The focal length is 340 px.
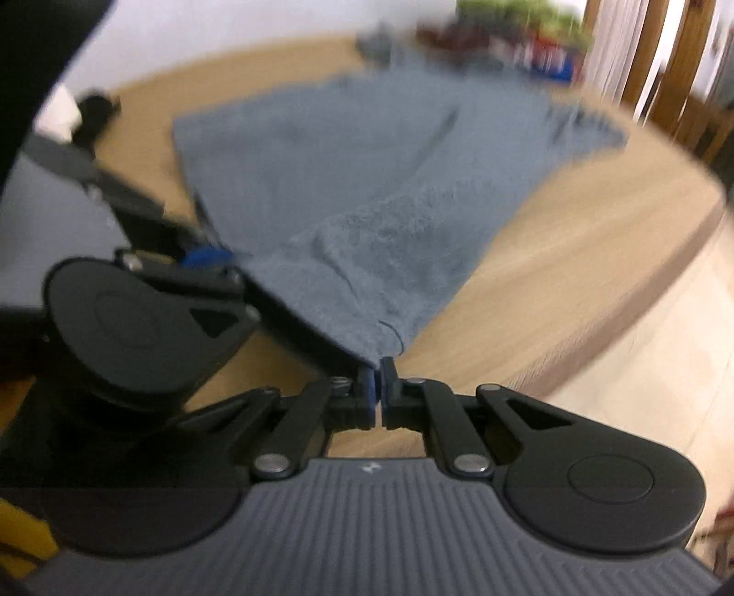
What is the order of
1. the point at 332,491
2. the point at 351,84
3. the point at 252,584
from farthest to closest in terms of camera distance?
the point at 351,84 > the point at 332,491 > the point at 252,584

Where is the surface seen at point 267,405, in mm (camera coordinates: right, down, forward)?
(-28, 26, 84)

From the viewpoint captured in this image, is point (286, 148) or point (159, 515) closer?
point (159, 515)

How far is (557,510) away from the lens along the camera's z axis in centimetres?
4.4

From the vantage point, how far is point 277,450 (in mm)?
63

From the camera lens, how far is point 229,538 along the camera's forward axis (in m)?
0.041

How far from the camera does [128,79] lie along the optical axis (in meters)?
0.463

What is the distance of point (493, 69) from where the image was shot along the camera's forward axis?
0.543 meters

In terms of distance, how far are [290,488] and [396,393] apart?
5.5 centimetres

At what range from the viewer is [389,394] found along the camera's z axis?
10.5 centimetres

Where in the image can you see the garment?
(367,183)

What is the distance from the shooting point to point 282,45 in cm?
59.2

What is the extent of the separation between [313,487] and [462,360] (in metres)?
0.179

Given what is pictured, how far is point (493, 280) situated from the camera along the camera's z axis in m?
0.264

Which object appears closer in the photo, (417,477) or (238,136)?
(417,477)

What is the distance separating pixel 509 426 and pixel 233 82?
24.65 inches

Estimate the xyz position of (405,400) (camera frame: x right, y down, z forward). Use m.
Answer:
(0.010, 0.028, 0.100)

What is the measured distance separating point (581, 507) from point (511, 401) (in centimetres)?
4.2
